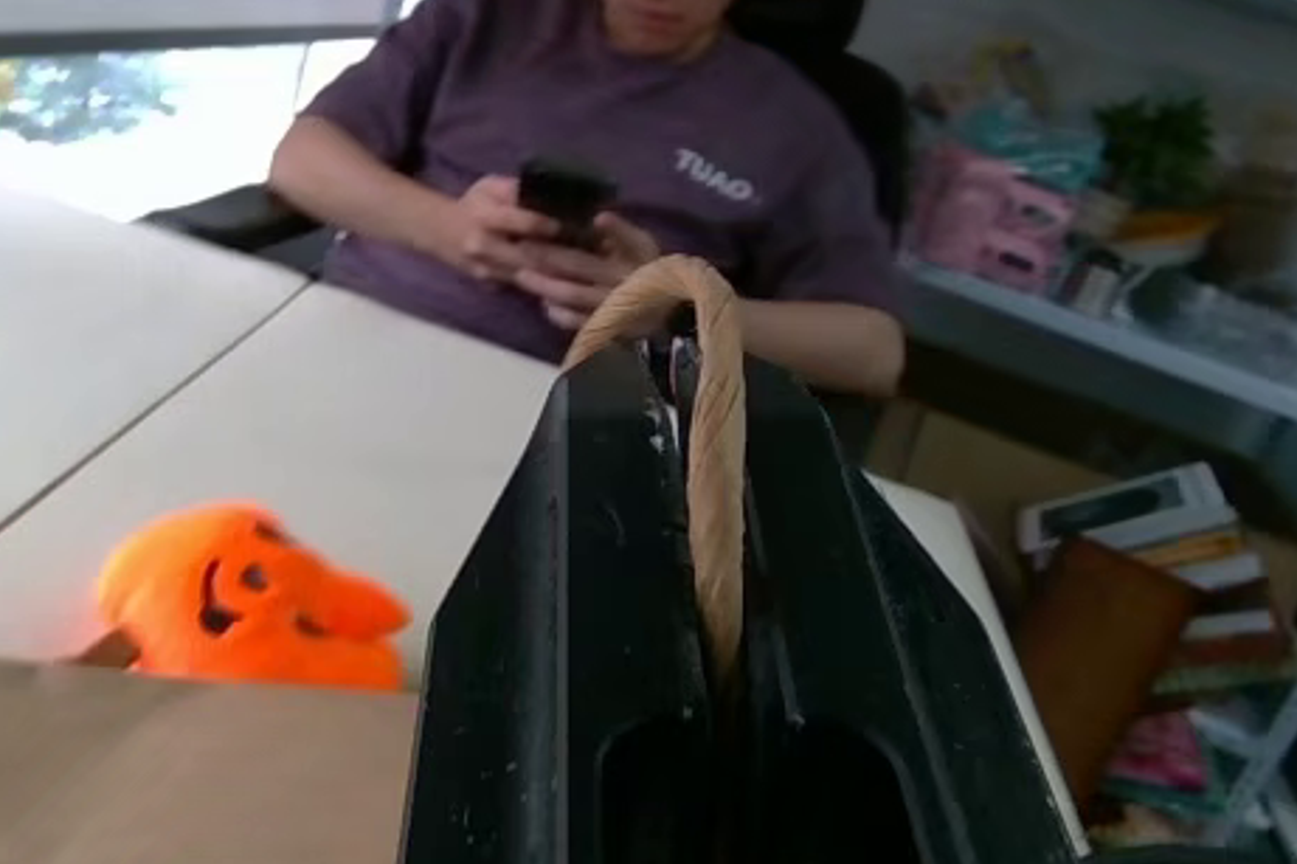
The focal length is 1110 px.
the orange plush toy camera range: 12.1 inches.
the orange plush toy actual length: 3.7 inches.
